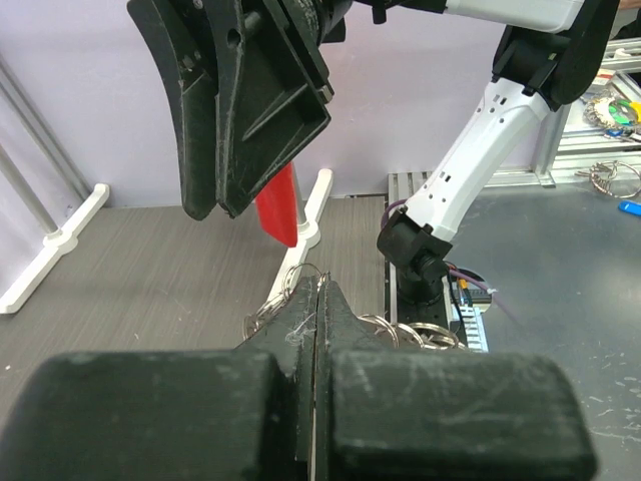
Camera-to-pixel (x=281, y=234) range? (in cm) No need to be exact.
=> 55 centimetres.
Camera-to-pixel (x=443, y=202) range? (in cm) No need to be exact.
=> 48 centimetres.
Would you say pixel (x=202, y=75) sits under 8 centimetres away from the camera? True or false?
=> False.
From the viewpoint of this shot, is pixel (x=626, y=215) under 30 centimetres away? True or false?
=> False.
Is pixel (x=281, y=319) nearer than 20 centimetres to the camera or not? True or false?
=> True.
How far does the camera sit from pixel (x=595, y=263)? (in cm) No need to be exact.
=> 60 centimetres.
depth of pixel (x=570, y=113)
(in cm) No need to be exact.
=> 89 centimetres.
